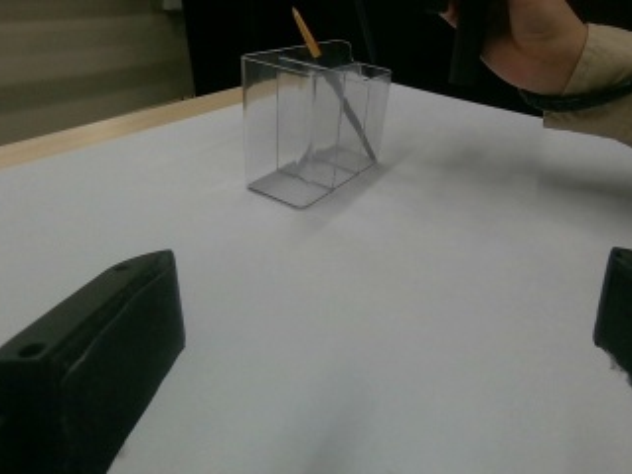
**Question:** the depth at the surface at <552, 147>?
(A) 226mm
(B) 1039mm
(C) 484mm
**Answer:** (C)

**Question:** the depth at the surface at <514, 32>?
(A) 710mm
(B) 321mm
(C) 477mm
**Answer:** (B)

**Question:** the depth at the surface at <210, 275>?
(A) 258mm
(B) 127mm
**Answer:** (A)

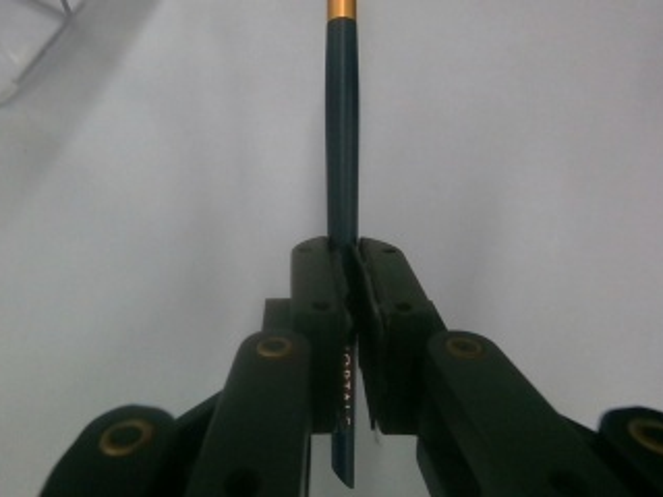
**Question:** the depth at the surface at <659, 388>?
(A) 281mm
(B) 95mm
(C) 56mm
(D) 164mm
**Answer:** (D)

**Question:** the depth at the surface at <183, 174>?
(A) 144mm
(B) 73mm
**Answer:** (A)

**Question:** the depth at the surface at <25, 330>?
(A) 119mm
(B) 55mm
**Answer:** (A)

